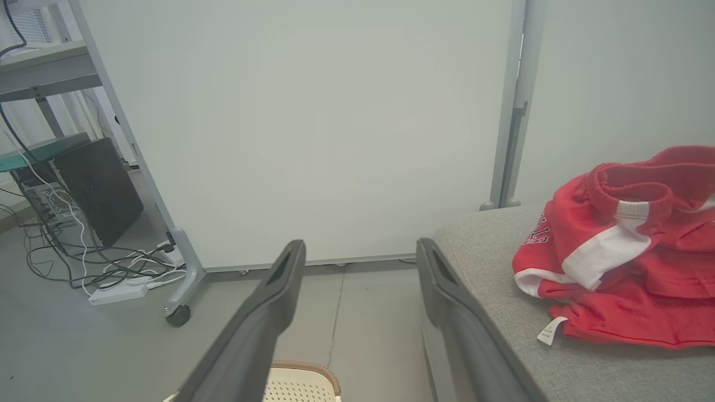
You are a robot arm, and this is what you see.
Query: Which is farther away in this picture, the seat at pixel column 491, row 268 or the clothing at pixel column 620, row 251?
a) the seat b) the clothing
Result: a) the seat
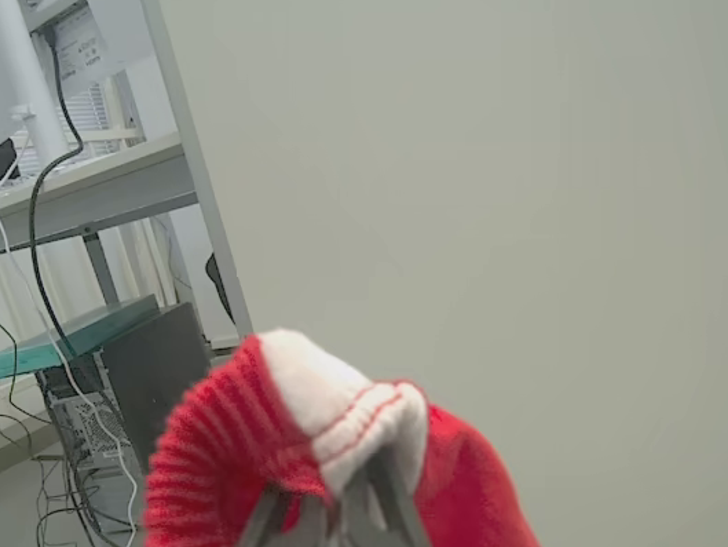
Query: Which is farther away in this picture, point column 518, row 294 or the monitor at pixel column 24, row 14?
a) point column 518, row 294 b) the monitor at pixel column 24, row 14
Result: b) the monitor at pixel column 24, row 14
